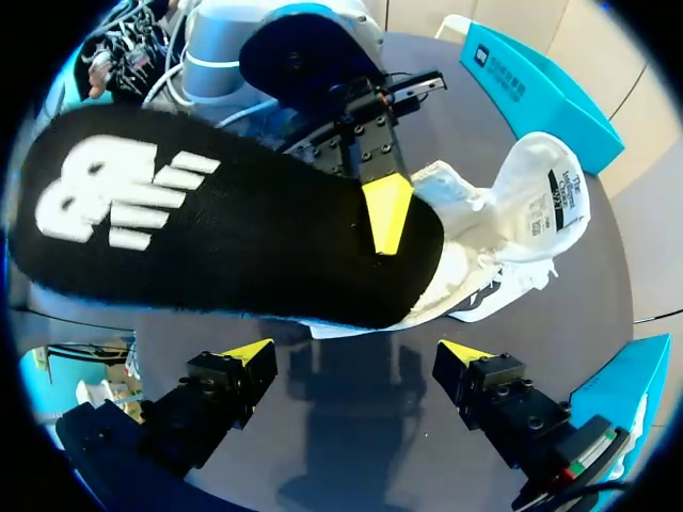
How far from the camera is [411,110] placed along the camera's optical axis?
0.124 m

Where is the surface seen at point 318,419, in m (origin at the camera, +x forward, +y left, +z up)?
(0.184, 0.038, -0.159)

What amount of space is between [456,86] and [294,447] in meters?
0.640

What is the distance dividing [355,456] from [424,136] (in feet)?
1.347

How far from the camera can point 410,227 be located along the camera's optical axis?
12.9 centimetres

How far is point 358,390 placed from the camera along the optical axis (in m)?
0.193

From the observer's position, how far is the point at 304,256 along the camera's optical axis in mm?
75

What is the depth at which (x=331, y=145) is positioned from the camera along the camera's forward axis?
128 millimetres

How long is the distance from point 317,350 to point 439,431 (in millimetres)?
159

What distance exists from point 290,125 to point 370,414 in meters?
0.264

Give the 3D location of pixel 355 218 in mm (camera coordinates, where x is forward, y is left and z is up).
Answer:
(99, 0, 20)

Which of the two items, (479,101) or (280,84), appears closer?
(280,84)

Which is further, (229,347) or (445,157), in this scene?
(445,157)

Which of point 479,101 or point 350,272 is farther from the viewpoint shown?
point 479,101

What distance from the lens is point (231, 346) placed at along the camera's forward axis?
0.667 ft

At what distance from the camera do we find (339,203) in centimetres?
9.1

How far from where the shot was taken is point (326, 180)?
0.282ft
